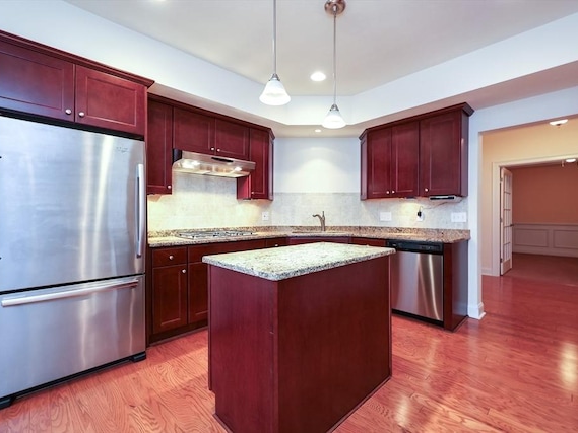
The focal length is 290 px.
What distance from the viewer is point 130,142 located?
2.30 metres

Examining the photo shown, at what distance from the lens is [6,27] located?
195 cm

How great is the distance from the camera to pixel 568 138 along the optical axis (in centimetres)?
436

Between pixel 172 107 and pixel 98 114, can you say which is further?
pixel 172 107

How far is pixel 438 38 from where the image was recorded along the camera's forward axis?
8.05ft

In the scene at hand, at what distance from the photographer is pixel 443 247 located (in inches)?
113

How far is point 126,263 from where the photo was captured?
229 centimetres

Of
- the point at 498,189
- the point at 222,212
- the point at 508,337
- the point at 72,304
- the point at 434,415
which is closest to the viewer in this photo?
the point at 434,415

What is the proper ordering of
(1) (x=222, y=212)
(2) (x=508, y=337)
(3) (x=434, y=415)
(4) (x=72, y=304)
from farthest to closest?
1. (1) (x=222, y=212)
2. (2) (x=508, y=337)
3. (4) (x=72, y=304)
4. (3) (x=434, y=415)

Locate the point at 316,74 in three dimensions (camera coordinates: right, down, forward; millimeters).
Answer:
(300, -1536, 3155)

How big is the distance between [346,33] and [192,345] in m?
3.03

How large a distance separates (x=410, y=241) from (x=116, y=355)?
2851mm

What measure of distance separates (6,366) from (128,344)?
676 millimetres

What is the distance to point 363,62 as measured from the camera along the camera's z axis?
9.45 ft

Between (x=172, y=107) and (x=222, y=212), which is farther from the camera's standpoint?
(x=222, y=212)

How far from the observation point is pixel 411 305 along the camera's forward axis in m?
3.17

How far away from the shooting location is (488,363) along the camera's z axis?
7.33 feet

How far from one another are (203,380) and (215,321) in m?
0.76

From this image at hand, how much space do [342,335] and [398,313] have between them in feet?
6.64

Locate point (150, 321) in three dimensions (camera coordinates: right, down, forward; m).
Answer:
(-1.21, 0.93, 2.63)

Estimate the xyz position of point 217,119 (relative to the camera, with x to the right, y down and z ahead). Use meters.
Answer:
(-0.81, -1.11, 3.37)

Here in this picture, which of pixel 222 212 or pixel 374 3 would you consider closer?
pixel 374 3

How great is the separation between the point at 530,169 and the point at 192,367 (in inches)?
374
